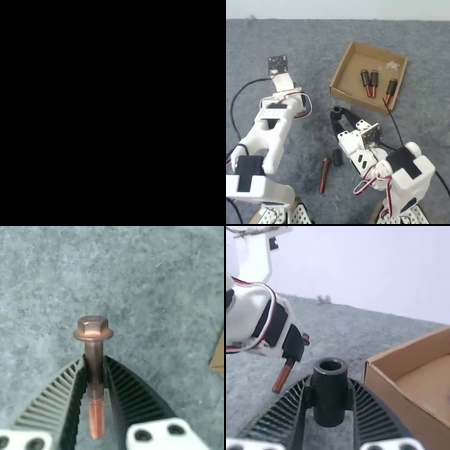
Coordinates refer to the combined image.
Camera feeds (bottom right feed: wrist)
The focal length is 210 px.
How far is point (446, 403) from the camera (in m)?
0.205
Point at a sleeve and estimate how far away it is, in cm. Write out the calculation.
Pixel: (329, 394)
Edges: (329, 357), (329, 427)
Apparent span = 427 - 357 = 70 px
True span ~ 3.8 cm
Depth = focal length * true span / apparent span = 210 * 3.8 / 70 = 11.4 cm
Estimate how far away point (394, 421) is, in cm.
8.4
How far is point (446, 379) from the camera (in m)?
0.238
